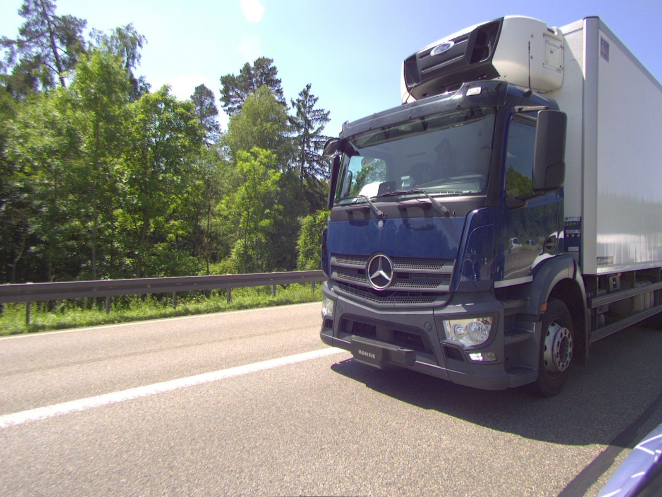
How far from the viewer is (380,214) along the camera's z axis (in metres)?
4.32

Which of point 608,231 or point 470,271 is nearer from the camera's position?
point 470,271

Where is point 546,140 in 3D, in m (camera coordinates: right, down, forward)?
(1.82, -0.88, 3.52)

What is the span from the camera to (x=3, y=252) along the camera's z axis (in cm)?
2151

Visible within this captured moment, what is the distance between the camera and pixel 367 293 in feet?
14.5

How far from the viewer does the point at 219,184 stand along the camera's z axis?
31723 millimetres

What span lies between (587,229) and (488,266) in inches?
74.7

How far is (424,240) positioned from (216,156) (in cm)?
3257

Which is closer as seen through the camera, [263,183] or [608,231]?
[608,231]

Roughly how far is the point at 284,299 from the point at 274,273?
26.9 inches

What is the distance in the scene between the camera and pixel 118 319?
25.1ft

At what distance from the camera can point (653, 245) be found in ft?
20.2

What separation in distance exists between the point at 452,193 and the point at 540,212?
97cm

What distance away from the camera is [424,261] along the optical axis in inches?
154

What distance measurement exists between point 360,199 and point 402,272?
3.48ft

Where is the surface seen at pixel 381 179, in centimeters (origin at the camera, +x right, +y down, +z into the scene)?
(56, -73, 453)

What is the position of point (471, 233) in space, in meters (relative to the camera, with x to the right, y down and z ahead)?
(1.21, -0.13, 3.58)

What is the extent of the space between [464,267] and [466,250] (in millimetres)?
147

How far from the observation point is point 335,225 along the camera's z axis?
4991mm

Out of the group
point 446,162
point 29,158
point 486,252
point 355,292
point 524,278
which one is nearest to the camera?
point 486,252

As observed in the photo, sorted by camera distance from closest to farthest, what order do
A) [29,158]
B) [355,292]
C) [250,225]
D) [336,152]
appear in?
[355,292], [336,152], [29,158], [250,225]

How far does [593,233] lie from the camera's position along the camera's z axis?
15.3ft

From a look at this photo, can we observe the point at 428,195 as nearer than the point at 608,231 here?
Yes
